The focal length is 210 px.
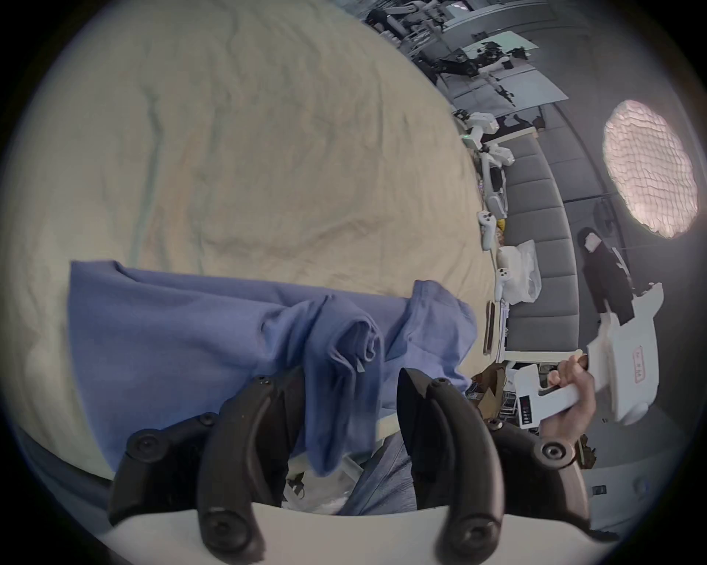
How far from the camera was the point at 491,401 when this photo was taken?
136.1 centimetres

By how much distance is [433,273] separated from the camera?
316mm

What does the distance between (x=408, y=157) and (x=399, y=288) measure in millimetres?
228

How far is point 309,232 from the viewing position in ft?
0.570

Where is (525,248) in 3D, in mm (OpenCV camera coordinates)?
(736, -149, 692)

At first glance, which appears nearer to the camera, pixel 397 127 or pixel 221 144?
pixel 221 144

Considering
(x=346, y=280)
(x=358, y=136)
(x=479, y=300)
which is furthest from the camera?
(x=479, y=300)

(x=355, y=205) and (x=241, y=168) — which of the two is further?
(x=355, y=205)

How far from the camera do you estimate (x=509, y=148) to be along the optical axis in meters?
0.775

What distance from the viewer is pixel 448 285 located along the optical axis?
0.350 meters

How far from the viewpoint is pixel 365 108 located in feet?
0.794

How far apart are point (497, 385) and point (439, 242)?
221.7cm

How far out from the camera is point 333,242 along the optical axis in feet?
0.625

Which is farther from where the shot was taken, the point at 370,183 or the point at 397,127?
the point at 397,127

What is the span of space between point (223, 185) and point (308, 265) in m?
0.095

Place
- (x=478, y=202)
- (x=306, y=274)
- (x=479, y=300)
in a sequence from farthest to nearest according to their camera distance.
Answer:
(x=478, y=202) > (x=479, y=300) > (x=306, y=274)

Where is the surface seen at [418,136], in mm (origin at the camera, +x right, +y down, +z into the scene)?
(133, -302, 348)

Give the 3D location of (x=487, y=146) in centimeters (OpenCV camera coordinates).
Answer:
(68.0, -70.1, 77.2)

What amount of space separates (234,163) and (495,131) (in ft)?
3.319

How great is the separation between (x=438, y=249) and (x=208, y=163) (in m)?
0.338

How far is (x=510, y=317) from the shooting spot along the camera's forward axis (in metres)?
0.746

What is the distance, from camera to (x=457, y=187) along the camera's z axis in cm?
46.1

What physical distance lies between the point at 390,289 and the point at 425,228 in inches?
5.28
